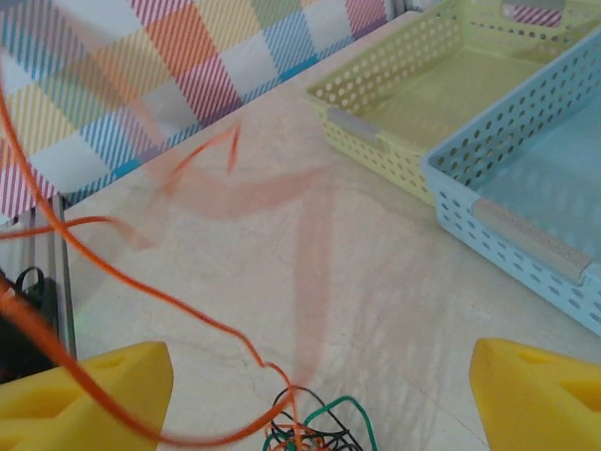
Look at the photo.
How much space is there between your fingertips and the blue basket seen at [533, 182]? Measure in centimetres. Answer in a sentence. Measured from the fingertips, the blue basket is 35.5 cm away.
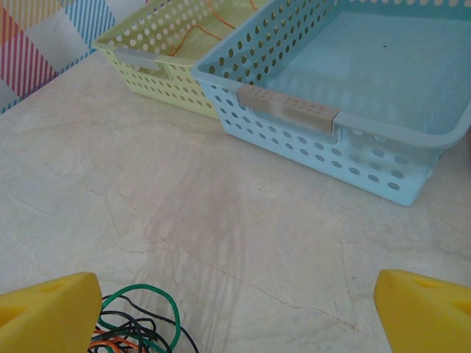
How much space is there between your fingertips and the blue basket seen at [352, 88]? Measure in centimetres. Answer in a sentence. Measured from the fingertips, the blue basket seen at [352, 88] is 28.3 cm away.
